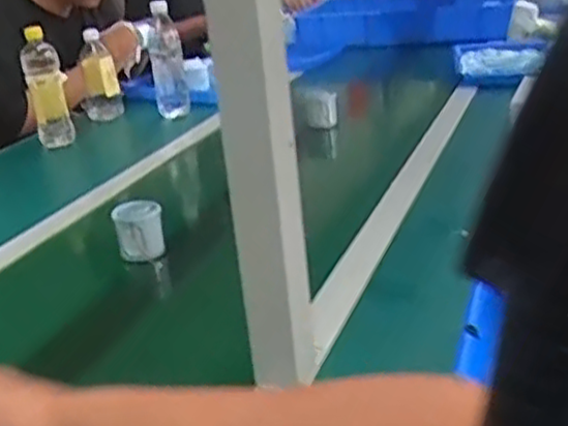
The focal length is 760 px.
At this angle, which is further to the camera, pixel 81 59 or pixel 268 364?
pixel 81 59

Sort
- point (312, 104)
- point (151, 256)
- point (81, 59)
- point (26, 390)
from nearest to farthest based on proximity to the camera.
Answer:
1. point (26, 390)
2. point (151, 256)
3. point (312, 104)
4. point (81, 59)

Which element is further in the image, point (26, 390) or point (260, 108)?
point (260, 108)

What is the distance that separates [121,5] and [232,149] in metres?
1.24

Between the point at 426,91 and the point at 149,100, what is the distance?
2.824ft

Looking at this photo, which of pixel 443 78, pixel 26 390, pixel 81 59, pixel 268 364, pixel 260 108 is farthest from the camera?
pixel 443 78

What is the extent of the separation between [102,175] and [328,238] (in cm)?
46.5

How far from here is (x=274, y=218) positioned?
0.55 metres

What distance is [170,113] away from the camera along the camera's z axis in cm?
155.1

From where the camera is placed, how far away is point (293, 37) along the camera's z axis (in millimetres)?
2234

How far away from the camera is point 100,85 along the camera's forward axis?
157.7cm

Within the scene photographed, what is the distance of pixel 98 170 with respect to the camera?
1.49 metres

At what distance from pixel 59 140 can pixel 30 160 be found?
0.13 meters

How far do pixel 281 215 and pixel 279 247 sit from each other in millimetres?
25

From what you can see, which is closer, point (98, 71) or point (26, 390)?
point (26, 390)

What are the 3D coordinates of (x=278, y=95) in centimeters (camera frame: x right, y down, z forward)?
(-0.4, -8.1, 52.5)

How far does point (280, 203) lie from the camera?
1.809 ft

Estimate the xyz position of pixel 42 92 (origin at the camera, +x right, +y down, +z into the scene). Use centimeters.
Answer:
(-44.5, -22.2, 139.1)

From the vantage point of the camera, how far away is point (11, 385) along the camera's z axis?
422 millimetres

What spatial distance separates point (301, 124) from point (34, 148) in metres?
0.54

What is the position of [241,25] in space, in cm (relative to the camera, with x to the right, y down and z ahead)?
(-2.8, -12.4, 50.2)

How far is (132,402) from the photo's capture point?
402mm

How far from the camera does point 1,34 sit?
5.174 ft
